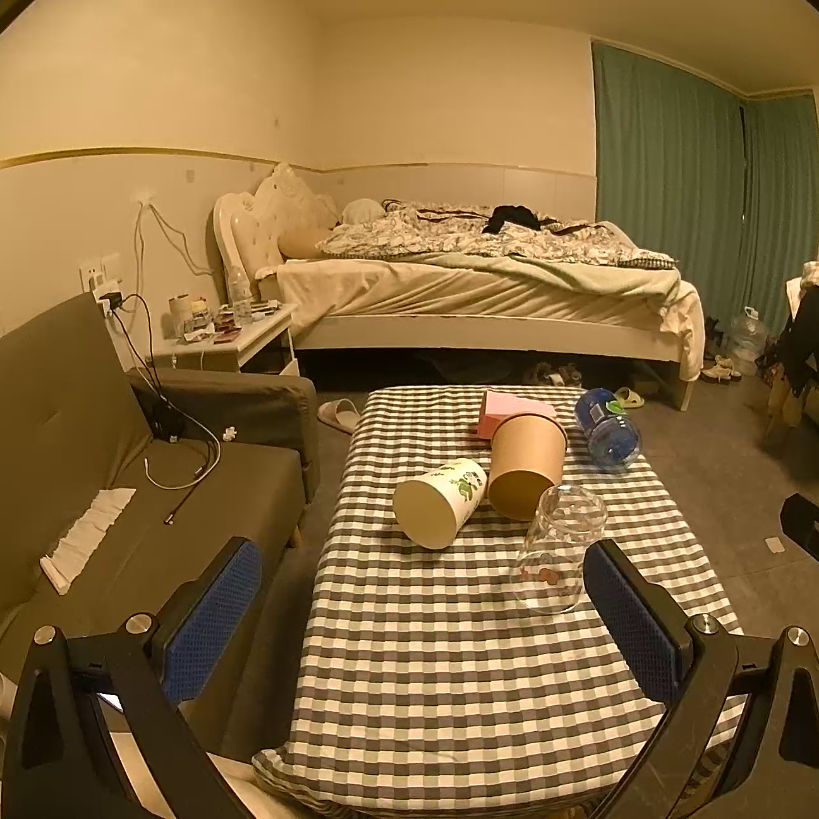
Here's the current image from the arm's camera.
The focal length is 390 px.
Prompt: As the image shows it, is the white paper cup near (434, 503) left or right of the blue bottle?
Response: left

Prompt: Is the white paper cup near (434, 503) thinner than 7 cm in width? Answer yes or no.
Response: yes

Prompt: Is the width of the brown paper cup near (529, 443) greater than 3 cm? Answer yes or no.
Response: yes

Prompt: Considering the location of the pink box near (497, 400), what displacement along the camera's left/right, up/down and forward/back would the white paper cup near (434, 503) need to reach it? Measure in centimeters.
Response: 8.5 right, 10.2 up, 14.9 forward

